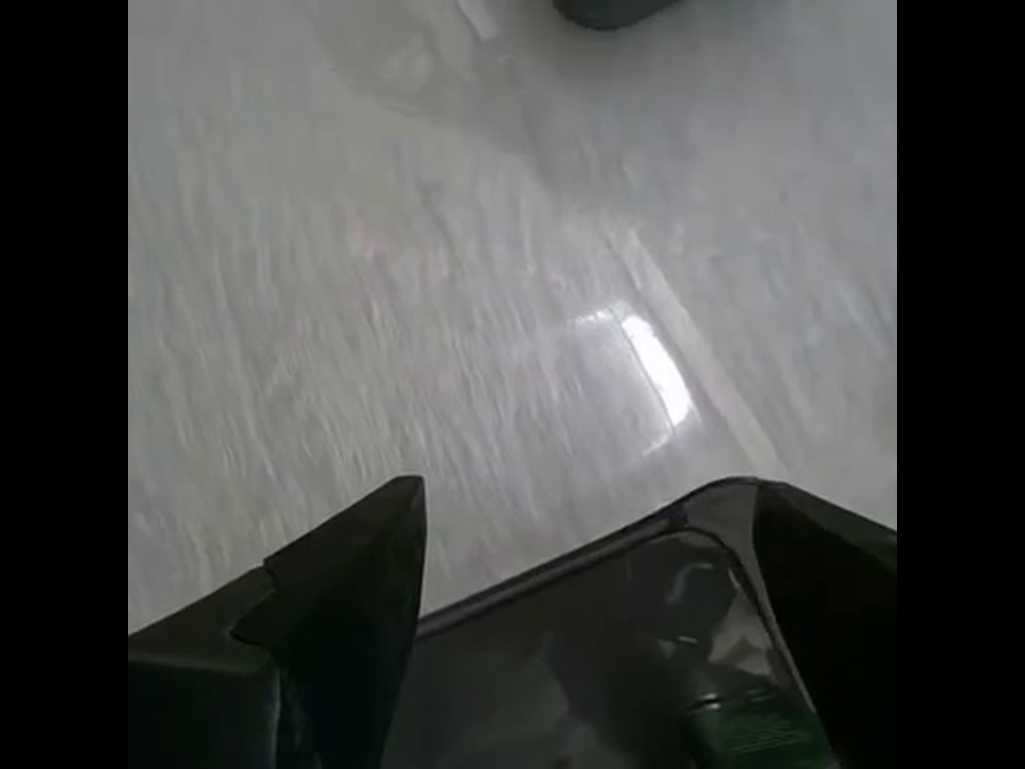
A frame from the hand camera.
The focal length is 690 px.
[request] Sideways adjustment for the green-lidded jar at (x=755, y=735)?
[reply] right by 6.7cm
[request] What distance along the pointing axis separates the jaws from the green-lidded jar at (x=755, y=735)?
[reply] 8.2cm
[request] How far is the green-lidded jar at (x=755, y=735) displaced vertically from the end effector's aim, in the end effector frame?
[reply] down by 13.8cm
